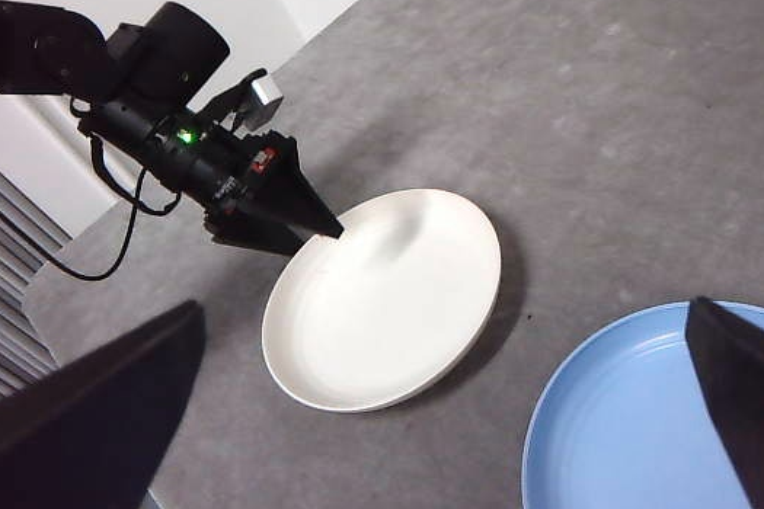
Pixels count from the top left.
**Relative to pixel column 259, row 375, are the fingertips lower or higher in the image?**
Higher

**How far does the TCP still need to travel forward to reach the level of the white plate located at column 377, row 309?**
339 mm

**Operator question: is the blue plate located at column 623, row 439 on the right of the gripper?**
Yes

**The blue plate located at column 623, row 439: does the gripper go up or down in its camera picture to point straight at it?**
Down

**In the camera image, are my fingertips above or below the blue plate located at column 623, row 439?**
Above

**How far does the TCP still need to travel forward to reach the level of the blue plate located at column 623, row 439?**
191 mm

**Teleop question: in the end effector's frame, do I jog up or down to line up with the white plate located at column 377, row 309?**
Down

